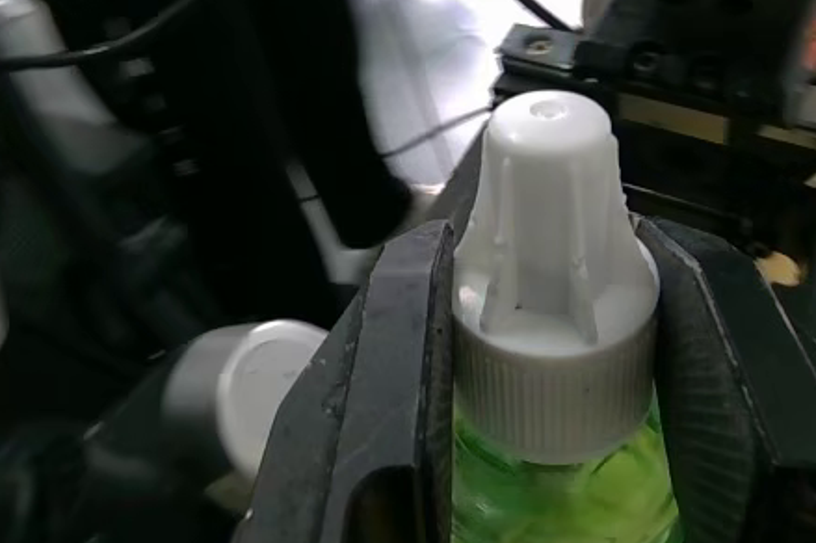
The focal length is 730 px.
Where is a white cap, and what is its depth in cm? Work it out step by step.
Location: (556, 278)
Endpoints: (548, 461), (564, 94)
Size in pixels = √((564 − 548)² + (461 − 94)²) = 367 px
Actual size ≈ 4.3 cm
Depth = focal length × actual size / size in pixels = 730 × 4.3 / 367 = 8.6 cm
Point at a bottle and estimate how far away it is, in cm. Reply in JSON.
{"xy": [565, 519], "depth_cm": 9.4}
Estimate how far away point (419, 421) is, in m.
0.062
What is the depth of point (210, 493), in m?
0.347
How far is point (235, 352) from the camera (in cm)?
35.1
